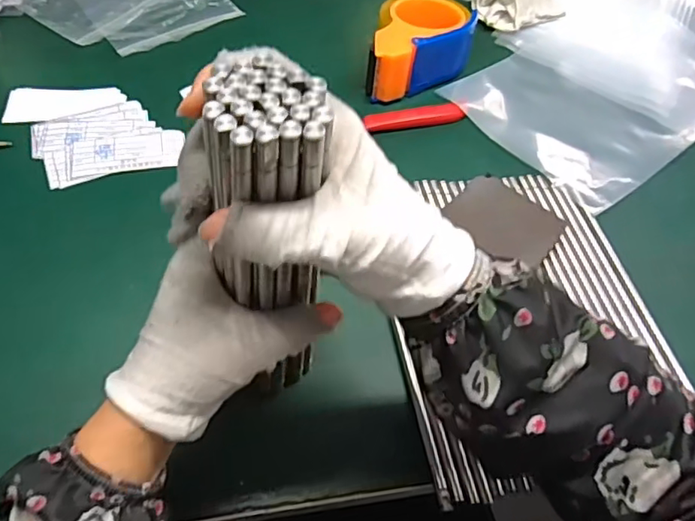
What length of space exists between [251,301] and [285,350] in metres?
0.029

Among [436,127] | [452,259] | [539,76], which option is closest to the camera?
[452,259]

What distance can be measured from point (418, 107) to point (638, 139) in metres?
0.218

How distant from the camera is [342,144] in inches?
8.58

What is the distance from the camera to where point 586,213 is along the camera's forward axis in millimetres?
480

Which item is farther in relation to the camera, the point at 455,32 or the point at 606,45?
the point at 606,45

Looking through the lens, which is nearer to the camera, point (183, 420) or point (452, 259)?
point (452, 259)

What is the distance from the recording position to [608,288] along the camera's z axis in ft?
1.458

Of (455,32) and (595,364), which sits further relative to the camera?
(455,32)

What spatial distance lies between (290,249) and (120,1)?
1.797 feet

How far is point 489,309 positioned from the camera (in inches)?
9.67

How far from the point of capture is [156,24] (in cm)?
58.5

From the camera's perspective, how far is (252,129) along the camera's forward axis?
0.599ft

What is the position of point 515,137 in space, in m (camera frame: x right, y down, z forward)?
(0.161, -0.121, 0.530)

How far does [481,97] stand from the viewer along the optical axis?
1.845 feet

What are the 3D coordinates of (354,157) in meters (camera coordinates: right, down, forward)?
(0.003, -0.042, 0.221)

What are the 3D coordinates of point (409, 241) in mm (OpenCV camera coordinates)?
(25, -9, 231)

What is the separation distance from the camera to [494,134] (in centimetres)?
53.2

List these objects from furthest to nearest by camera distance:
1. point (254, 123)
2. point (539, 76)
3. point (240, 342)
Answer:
point (539, 76) → point (240, 342) → point (254, 123)

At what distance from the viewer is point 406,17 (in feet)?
1.799

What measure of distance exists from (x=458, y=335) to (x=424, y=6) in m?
0.428

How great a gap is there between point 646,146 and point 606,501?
0.395 metres

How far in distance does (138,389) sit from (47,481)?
0.051 meters
